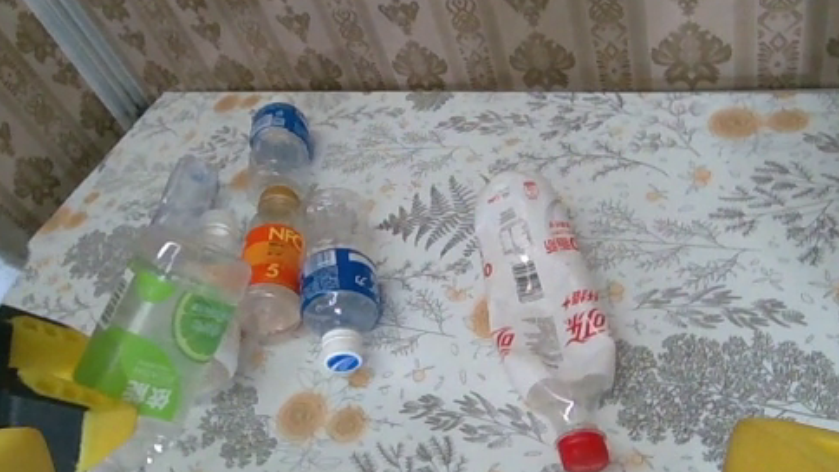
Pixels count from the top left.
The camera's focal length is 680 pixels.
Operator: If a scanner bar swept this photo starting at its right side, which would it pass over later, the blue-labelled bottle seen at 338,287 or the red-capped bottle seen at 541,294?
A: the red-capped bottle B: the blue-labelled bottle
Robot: B: the blue-labelled bottle
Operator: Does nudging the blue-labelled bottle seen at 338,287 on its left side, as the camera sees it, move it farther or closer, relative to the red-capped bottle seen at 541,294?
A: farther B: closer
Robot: B: closer
